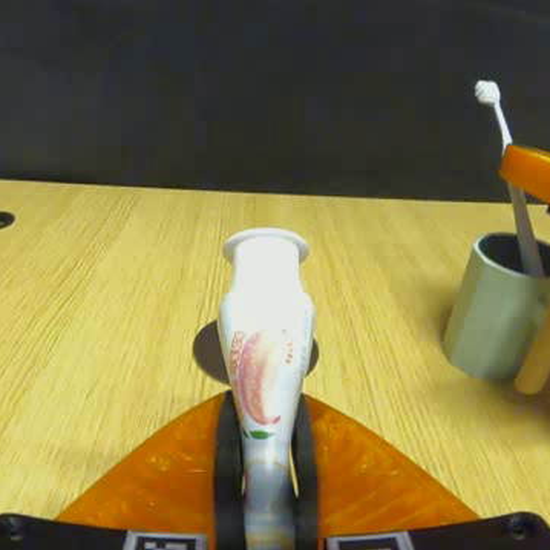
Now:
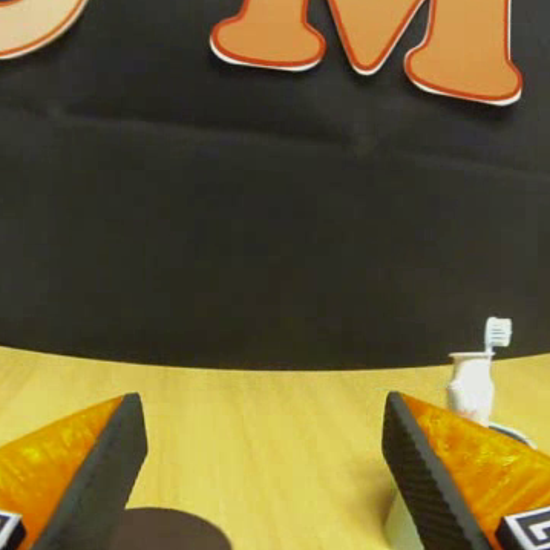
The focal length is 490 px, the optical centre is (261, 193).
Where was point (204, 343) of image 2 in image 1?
[290, 174]
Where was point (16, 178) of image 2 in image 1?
[116, 34]
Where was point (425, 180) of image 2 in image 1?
[487, 32]
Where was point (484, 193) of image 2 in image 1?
[542, 49]
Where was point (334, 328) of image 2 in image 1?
[405, 162]
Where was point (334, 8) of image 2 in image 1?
out of view
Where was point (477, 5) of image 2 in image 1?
out of view
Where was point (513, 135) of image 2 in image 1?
out of view
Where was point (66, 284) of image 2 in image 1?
[166, 124]
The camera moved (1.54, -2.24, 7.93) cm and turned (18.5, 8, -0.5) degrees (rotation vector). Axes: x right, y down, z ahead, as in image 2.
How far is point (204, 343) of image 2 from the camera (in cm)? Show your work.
In image 1: (290, 174)
Lens distortion: too large to triangulate
Depth ≈ 58.0 cm
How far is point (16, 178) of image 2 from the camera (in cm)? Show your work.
In image 1: (116, 34)
Lens distortion: too large to triangulate
Depth ≈ 52.8 cm
